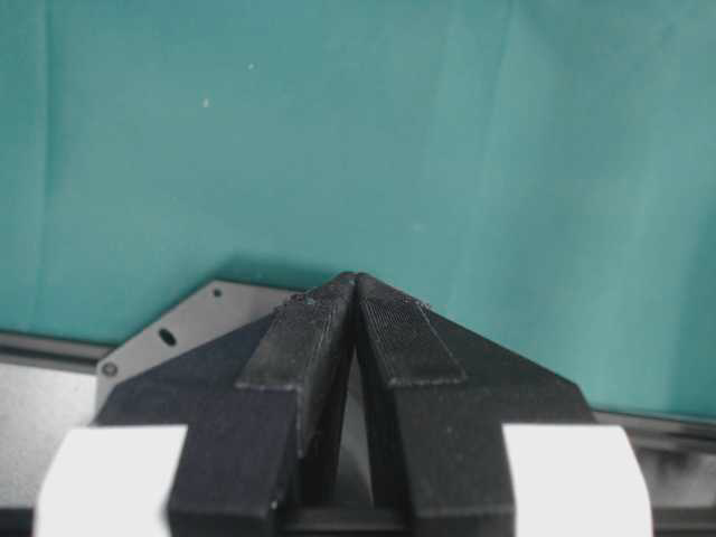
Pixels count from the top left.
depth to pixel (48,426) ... 44 cm.
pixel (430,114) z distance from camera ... 39 cm.
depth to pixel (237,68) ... 38 cm.
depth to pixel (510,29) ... 38 cm.
